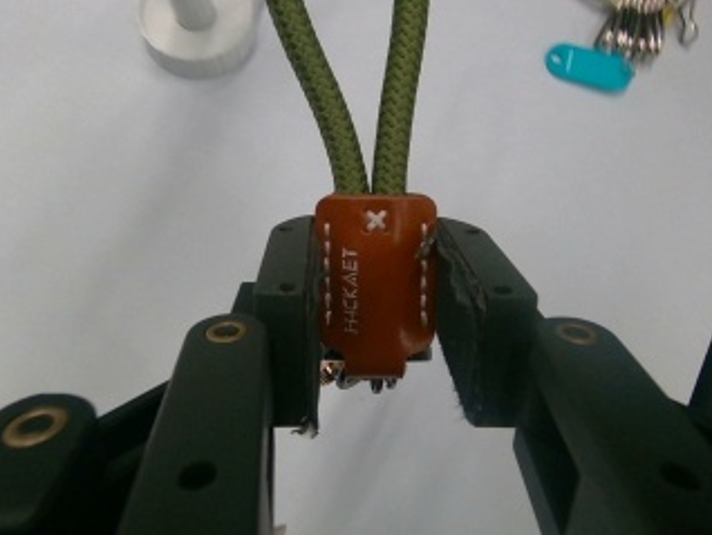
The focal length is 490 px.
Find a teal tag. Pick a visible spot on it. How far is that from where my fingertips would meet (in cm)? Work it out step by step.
Where the fingertips would meet: at (366, 245), depth ≈ 10.8 cm
Teal tag: at (589, 68), depth ≈ 26.8 cm
Ahead = object depth − fingertip depth = 26.8 − 10.8 = 16.0 cm
Right of the fingertips ≈ 13.1 cm
Down from the fingertips ≈ -10.5 cm
Straight-line distance = √(ahead² + right² + down²) = √(16.0² + 13.1² + (-10.5)²) = 23.2 cm
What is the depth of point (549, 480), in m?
0.07
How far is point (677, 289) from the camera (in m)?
0.25
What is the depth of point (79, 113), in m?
0.24
